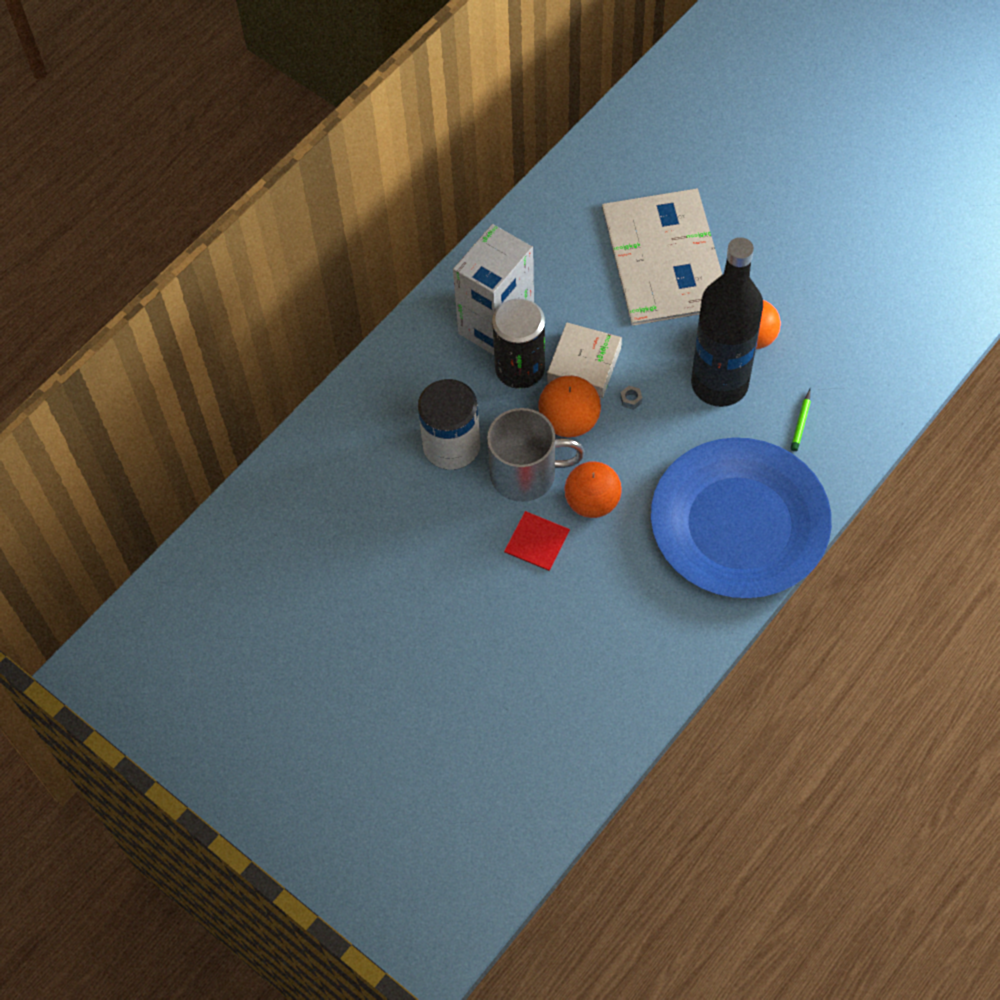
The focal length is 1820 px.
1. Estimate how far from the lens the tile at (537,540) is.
Roughly 2.28m
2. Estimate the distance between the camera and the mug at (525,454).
Roughly 2.34m
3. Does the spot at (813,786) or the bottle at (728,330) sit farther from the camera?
The spot at (813,786)
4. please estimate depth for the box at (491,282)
Roughly 2.29m
